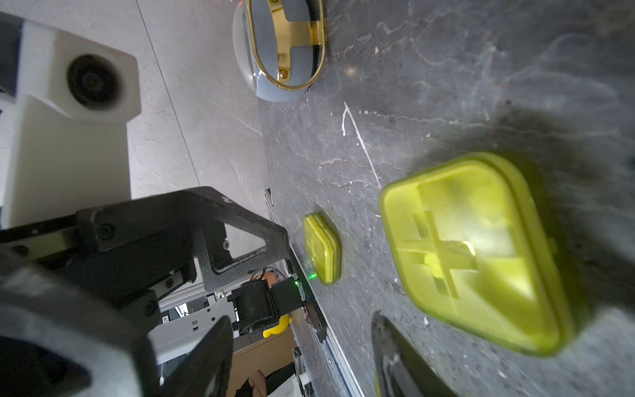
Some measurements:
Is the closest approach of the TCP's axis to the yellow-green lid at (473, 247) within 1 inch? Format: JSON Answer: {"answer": false}
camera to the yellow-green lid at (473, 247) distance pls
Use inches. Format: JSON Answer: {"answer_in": 3.5}
